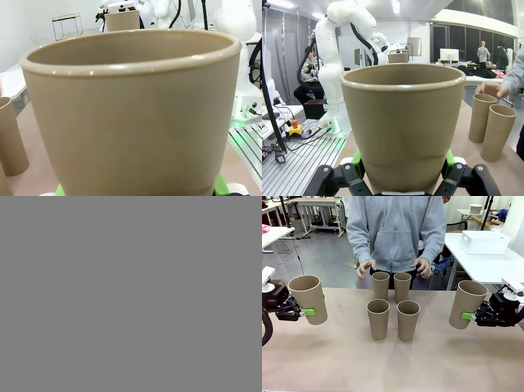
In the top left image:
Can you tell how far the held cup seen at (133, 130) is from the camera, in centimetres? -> ~6.2 cm
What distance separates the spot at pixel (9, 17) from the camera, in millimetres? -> ~2514 mm
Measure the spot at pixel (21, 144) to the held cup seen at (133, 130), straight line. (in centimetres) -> ~50.7 cm
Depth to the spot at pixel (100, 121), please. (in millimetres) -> ~62 mm
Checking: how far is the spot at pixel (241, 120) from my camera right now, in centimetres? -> ~81.9 cm
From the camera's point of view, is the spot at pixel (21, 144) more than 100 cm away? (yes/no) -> No
